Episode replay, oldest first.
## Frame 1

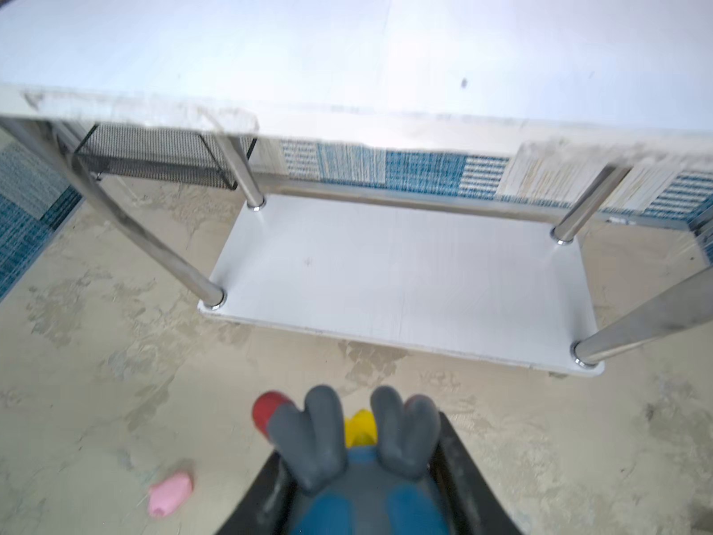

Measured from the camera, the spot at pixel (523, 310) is fifteen inches away.
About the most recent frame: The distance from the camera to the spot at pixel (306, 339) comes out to seventeen inches.
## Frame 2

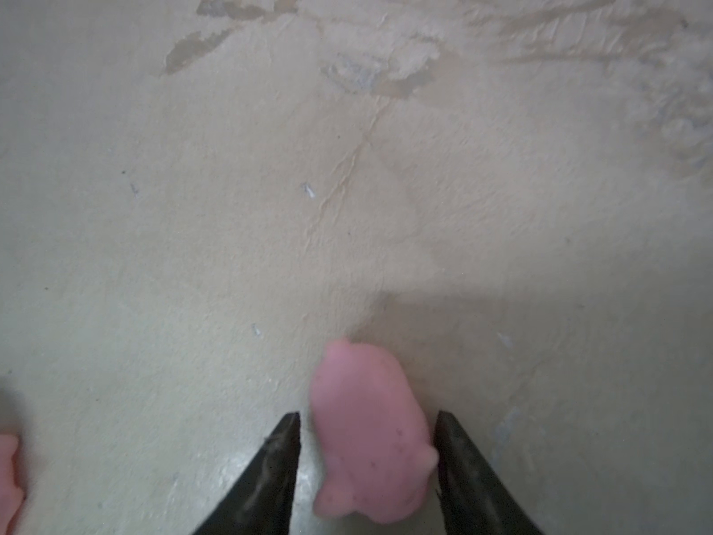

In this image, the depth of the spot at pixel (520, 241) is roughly four inches.
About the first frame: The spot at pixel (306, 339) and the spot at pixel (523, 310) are twelve inches apart.
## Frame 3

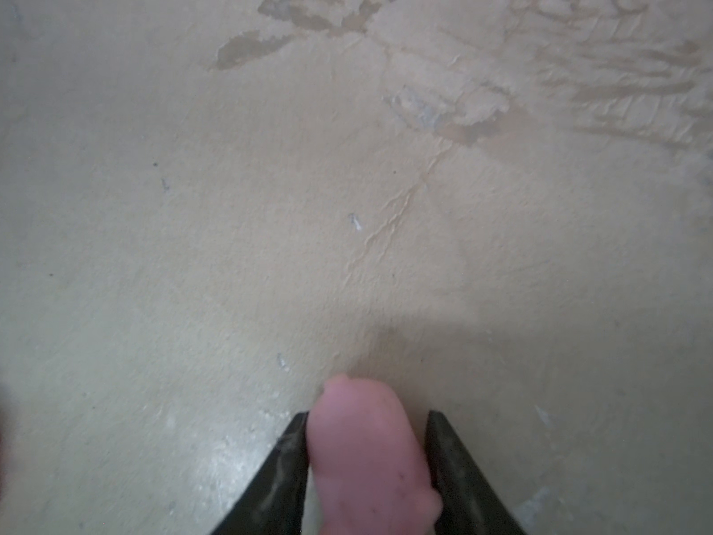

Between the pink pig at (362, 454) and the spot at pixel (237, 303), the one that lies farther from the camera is the spot at pixel (237, 303).
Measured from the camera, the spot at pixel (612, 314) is four inches away.
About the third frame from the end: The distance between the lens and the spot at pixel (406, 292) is fifteen inches.
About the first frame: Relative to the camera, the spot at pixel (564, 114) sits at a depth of five inches.
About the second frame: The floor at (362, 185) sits four inches from the camera.
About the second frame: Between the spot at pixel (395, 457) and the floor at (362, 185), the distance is three inches.
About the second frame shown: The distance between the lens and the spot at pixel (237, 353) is five inches.
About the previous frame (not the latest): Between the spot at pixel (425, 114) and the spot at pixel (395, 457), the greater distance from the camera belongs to the spot at pixel (425, 114).
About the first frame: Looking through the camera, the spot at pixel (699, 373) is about fifteen inches away.
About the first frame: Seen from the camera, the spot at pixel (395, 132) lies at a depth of five inches.
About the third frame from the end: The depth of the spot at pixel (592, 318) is fourteen inches.
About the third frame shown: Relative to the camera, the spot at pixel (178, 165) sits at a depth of five inches.
